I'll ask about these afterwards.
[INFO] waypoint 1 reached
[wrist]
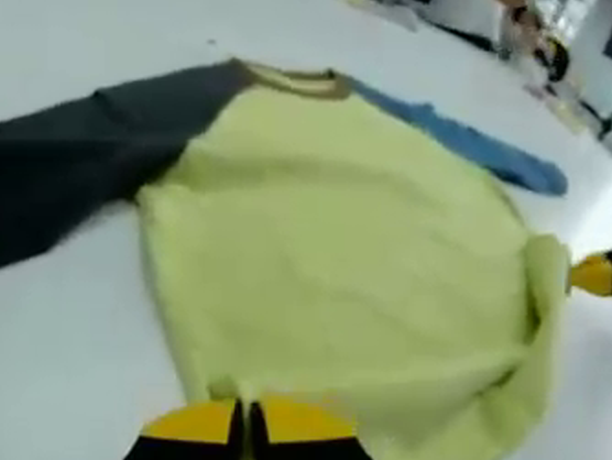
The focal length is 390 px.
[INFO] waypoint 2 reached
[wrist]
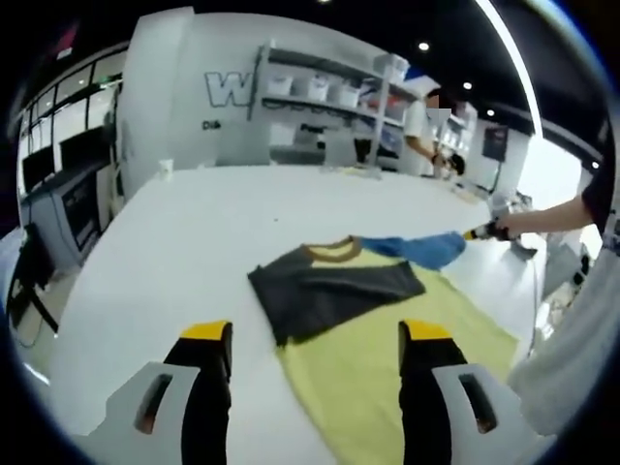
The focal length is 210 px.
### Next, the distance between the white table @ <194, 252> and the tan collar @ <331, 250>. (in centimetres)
approx. 27.7 centimetres

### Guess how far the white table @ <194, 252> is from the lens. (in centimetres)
approx. 35.1 centimetres

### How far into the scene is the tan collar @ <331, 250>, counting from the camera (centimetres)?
approx. 41.7 centimetres

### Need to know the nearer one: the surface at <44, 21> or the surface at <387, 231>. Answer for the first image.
the surface at <387, 231>

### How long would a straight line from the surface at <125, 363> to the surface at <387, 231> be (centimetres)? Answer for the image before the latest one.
approx. 18.2 centimetres

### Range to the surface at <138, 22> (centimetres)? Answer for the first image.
approx. 35.8 centimetres

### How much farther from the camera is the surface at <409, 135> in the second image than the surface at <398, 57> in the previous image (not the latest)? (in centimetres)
74.2 centimetres

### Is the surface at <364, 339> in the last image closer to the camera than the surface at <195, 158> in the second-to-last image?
no

